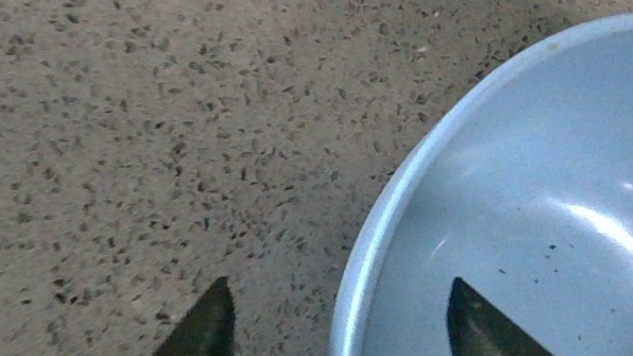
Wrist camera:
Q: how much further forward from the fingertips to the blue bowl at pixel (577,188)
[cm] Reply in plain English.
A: Along where the gripper points, the separation between its tips and the blue bowl is 4.3 cm.
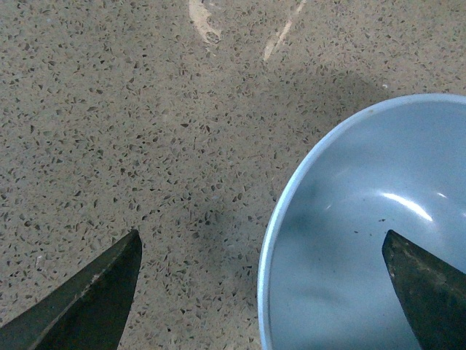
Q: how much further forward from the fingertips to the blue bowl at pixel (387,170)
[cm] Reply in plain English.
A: Along where the gripper points, the separation between its tips and the blue bowl is 4.5 cm.
